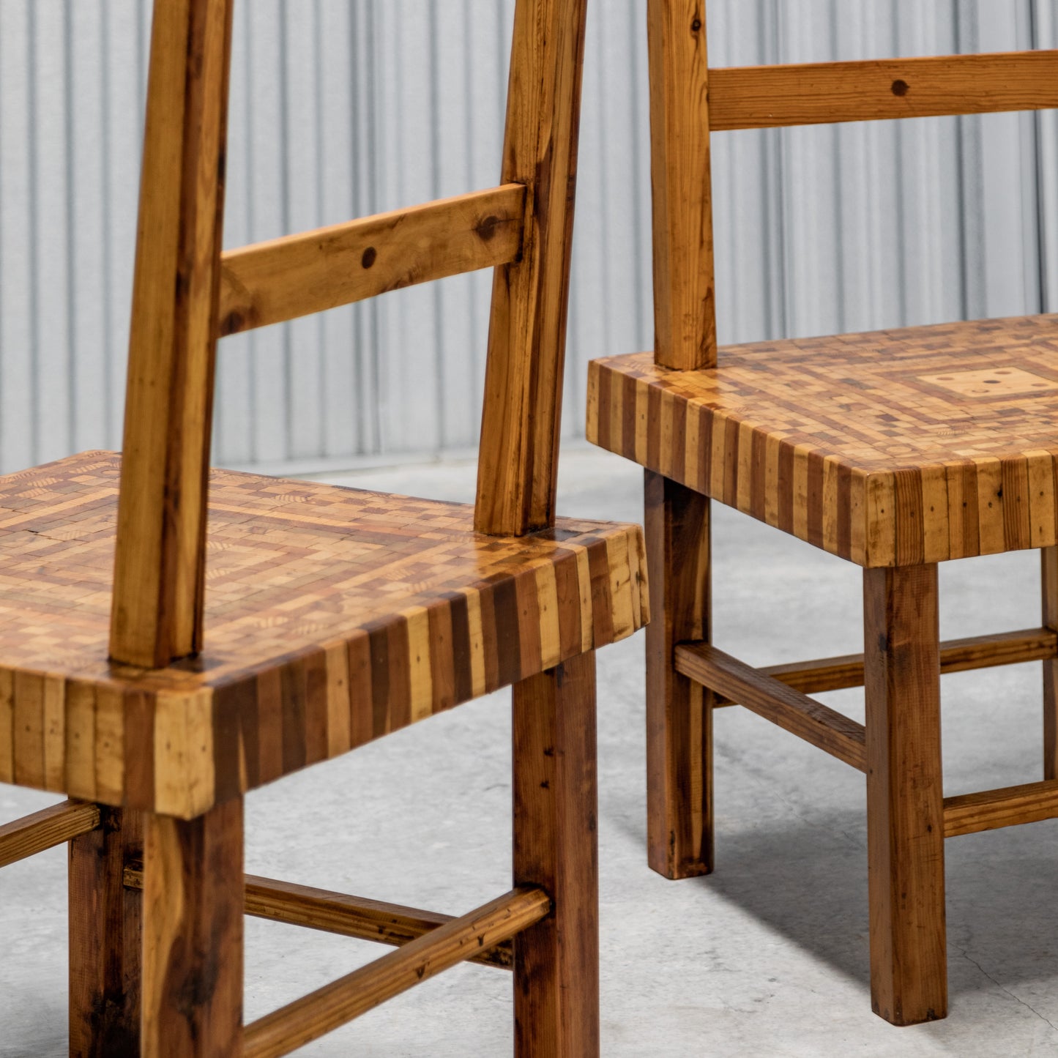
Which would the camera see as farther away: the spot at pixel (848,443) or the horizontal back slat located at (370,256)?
The spot at pixel (848,443)

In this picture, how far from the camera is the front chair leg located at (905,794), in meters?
Approximately 2.29 m

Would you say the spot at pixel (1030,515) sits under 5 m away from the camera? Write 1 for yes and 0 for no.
1

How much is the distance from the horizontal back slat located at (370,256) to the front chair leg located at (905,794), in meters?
Approximately 0.72 m

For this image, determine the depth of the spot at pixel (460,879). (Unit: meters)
Approximately 2.65 m

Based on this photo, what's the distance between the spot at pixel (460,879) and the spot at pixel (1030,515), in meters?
Approximately 0.72 m

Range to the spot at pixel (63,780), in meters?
Approximately 1.75 m

